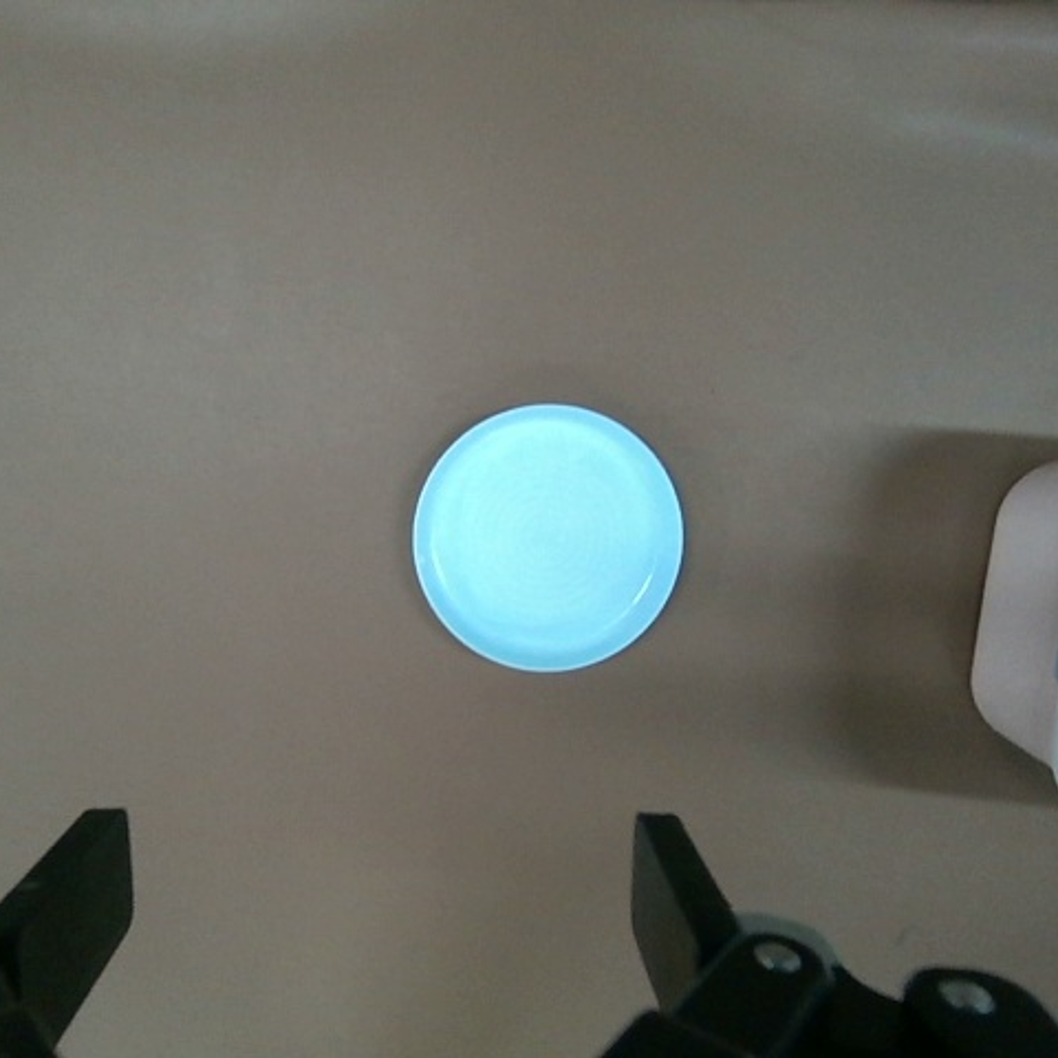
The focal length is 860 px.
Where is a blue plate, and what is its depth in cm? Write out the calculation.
Position in the image: (547, 527)
Edges: (415, 538), (682, 538)
Size in the image = 682 - 415 = 267 px
True size: about 18.5 cm
Distance from the camera = focal length * true size / size in the image = 860 * 18.5 / 267 = 59.6 cm
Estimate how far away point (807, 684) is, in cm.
61.1
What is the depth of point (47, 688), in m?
0.644
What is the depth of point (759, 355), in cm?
59.2
